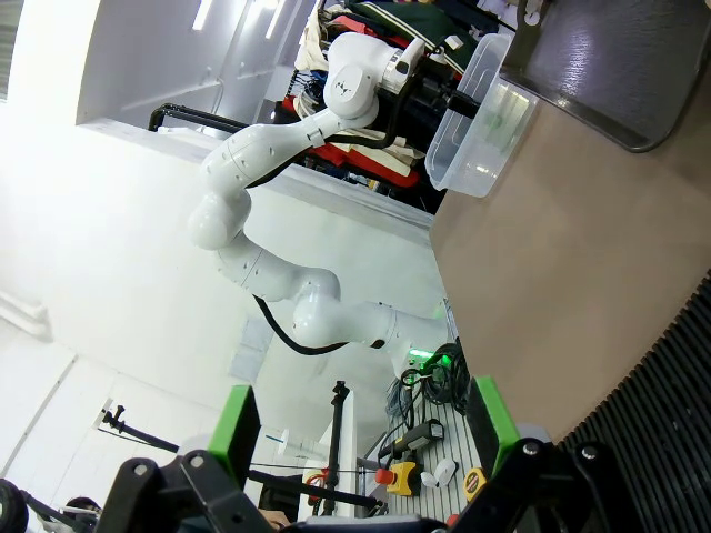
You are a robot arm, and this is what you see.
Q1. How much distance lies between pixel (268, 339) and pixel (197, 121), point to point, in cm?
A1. 136.0 centimetres

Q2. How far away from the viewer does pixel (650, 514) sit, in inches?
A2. 8.0 inches

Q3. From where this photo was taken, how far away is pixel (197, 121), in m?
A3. 2.018 metres

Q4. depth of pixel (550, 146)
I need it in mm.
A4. 566 millimetres

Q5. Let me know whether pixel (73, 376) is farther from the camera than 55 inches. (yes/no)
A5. Yes

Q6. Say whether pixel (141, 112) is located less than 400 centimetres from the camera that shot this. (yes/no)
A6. Yes

